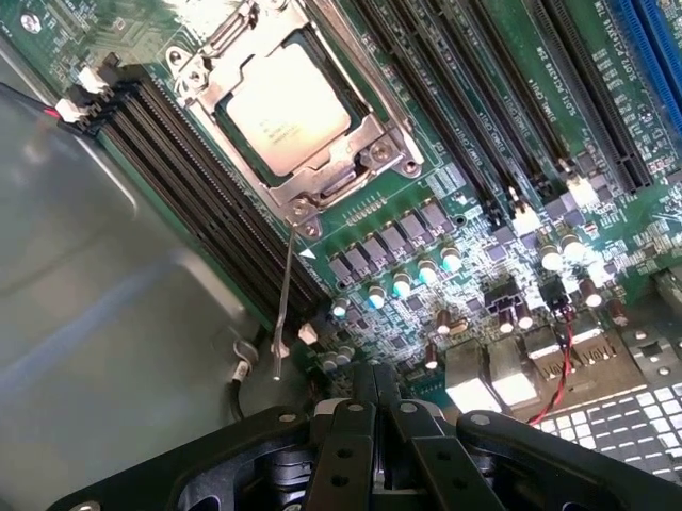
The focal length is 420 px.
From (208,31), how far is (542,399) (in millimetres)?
215

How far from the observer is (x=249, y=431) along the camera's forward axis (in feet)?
0.32

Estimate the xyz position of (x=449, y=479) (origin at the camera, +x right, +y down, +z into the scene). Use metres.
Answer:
(0.020, 0.039, 0.075)

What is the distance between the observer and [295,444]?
0.328 ft

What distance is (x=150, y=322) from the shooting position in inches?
7.49

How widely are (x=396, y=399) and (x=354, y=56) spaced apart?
126 millimetres

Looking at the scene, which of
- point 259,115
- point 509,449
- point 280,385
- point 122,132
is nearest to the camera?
point 509,449

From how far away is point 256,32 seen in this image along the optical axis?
6.34 inches

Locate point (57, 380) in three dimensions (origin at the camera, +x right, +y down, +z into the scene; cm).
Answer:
(-10.1, 4.3, 14.7)

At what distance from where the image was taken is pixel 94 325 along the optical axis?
0.550 ft

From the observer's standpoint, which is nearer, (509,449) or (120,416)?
(509,449)

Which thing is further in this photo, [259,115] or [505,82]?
[259,115]

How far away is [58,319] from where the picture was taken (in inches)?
6.18

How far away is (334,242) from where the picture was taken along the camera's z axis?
20.5 centimetres

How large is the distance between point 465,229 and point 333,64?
8.9cm

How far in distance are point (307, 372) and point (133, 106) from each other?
0.17 metres

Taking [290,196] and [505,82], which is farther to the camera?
[290,196]

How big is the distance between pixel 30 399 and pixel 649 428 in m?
0.22

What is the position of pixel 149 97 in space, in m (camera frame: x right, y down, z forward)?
(-0.085, -0.073, 0.185)

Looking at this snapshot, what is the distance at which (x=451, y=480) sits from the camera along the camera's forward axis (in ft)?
0.24

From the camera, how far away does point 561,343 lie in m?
0.19

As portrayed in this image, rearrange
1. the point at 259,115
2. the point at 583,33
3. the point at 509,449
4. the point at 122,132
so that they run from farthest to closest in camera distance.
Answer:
the point at 122,132 → the point at 259,115 → the point at 583,33 → the point at 509,449
